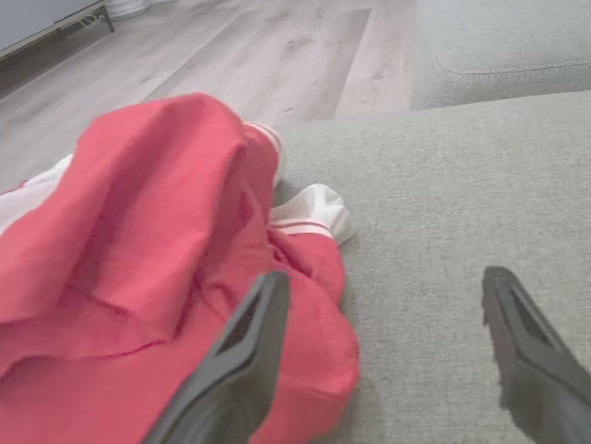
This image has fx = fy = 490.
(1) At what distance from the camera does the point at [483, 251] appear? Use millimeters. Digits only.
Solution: 231
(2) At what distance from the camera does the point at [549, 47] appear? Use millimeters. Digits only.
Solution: 521
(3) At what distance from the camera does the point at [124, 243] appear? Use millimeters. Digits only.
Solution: 167
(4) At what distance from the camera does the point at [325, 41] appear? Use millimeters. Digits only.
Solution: 1958
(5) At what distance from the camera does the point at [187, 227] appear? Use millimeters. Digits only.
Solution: 162
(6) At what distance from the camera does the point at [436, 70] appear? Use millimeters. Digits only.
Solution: 598
